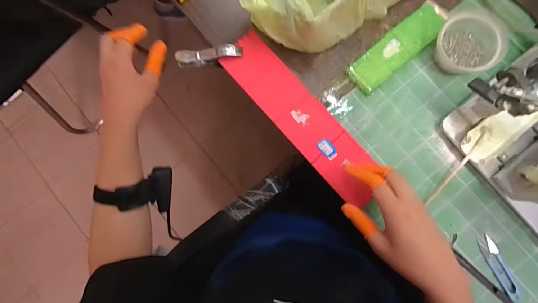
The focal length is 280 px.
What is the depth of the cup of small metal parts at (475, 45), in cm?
43.9
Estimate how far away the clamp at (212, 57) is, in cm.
48.6
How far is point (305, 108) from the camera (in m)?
0.458
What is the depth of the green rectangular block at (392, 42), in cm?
46.8
